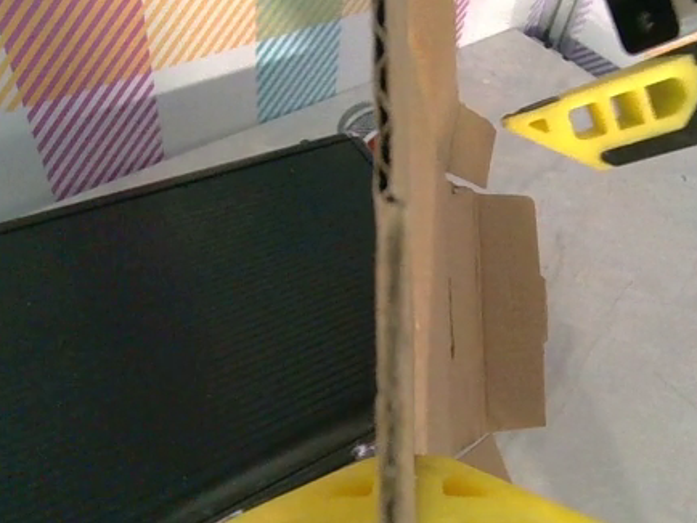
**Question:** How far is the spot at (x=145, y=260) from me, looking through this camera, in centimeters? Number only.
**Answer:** 36.2

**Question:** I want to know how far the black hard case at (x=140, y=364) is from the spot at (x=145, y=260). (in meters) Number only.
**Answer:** 0.068

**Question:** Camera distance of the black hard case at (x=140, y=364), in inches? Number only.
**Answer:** 12.6

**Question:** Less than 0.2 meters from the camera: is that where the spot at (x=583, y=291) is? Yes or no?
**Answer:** no

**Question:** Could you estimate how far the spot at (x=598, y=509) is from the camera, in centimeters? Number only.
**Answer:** 35.9

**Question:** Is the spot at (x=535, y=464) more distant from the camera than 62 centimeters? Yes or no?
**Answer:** no

